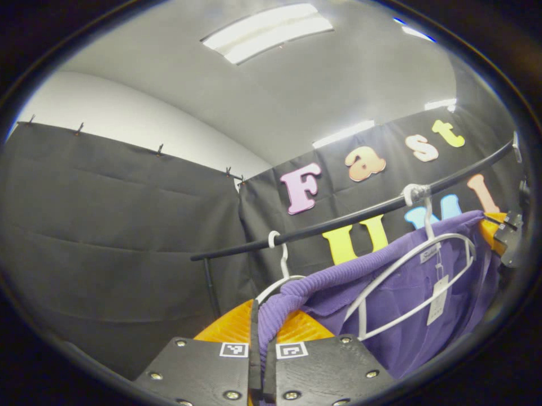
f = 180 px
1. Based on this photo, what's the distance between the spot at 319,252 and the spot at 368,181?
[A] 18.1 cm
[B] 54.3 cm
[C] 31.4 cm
B
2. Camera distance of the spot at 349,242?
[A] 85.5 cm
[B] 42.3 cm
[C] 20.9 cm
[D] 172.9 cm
A
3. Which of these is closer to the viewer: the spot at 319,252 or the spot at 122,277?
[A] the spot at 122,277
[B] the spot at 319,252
A
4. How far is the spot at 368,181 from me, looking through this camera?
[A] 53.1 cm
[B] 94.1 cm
B
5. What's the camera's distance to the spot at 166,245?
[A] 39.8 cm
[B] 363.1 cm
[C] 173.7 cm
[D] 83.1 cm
D
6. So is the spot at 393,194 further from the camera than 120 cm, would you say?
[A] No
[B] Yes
A
